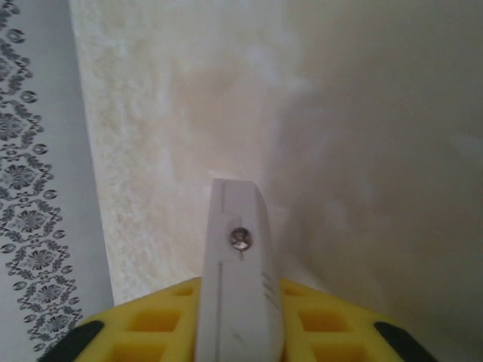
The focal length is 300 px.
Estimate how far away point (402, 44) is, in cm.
6.3
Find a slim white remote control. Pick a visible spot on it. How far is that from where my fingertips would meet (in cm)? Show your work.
Where the fingertips would meet: pixel (239, 291), depth ≈ 9.4 cm
Slim white remote control: pixel (235, 242), depth ≈ 7.2 cm
Ahead = object depth - fingertip depth = 7.2 - 9.4 = -2.2 cm
Right of the fingertips ≈ -0.1 cm
Down from the fingertips ≈ -2.0 cm
Distance = sqrt(ahead^2 + right^2 + down^2) = sqrt((-2.2)^2 + (-0.1)^2 + (-2.0)^2) = 3.0 cm
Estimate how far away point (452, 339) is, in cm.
6.8
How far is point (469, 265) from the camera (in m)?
0.062
